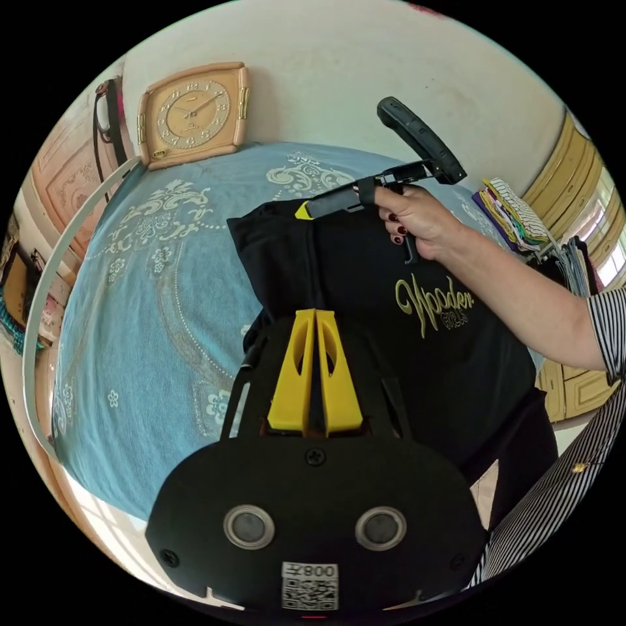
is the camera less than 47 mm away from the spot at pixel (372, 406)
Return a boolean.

false

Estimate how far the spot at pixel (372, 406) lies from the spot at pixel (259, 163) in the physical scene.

599 mm

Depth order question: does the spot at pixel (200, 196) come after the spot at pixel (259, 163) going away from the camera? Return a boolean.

false

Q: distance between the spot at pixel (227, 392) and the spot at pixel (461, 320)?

385 mm

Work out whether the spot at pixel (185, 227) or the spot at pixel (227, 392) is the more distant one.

the spot at pixel (185, 227)

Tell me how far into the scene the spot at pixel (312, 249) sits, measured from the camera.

263 mm

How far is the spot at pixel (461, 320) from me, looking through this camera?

273 mm

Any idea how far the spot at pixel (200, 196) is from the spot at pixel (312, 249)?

310 mm

